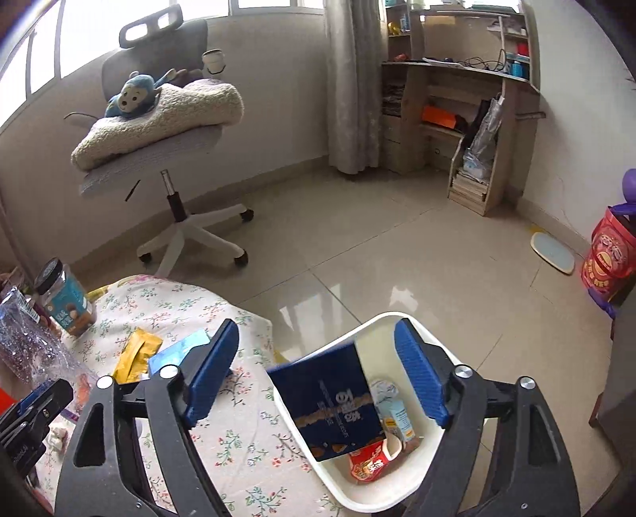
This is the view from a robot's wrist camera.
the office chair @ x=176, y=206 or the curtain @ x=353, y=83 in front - the office chair
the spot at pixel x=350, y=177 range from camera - 139 cm
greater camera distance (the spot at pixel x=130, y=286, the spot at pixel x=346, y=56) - the spot at pixel x=346, y=56
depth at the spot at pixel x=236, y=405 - 26 cm
